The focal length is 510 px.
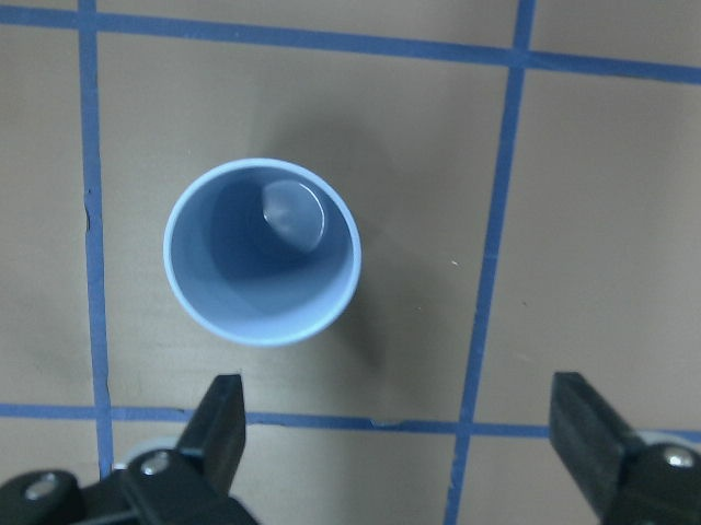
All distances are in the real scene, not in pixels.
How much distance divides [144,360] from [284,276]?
0.11 m

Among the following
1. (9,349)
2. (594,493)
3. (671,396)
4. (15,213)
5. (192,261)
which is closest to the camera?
(594,493)

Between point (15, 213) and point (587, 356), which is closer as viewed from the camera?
point (15, 213)

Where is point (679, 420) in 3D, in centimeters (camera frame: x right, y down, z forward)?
(22.0, 11.0, 35.0)

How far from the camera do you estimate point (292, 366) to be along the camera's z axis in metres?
0.33

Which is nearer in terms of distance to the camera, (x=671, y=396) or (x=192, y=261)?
(x=192, y=261)

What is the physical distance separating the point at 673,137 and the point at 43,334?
39.9 cm

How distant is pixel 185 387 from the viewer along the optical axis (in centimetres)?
32.8

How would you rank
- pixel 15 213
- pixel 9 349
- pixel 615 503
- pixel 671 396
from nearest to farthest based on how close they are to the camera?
1. pixel 615 503
2. pixel 15 213
3. pixel 9 349
4. pixel 671 396

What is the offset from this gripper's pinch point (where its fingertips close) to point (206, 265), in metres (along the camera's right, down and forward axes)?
(-0.084, -0.037, 0.082)

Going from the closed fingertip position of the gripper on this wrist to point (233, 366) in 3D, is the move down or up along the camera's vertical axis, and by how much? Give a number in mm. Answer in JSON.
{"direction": "down", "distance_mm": 29}

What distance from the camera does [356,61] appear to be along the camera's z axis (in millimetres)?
285

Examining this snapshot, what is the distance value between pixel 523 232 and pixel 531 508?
20.1 cm

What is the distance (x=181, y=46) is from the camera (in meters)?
0.28

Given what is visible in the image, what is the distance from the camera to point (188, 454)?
108mm

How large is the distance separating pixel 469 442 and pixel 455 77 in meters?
0.23

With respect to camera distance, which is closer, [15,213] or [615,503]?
[615,503]

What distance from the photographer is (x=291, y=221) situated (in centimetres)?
30.5

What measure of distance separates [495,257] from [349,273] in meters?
0.13

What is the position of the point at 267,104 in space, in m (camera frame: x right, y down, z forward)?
(-0.052, -0.088, 0.288)

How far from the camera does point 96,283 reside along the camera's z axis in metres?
0.31

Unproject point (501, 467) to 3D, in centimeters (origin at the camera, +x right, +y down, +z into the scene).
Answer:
(9.8, 14.3, 35.3)

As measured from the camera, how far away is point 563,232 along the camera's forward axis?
1.028ft

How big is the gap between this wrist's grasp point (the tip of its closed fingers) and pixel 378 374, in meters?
0.18

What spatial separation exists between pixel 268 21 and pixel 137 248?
15.1cm

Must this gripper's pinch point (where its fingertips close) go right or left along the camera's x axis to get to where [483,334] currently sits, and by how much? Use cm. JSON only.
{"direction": "right", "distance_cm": 6.8}

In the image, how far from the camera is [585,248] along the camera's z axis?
1.038ft
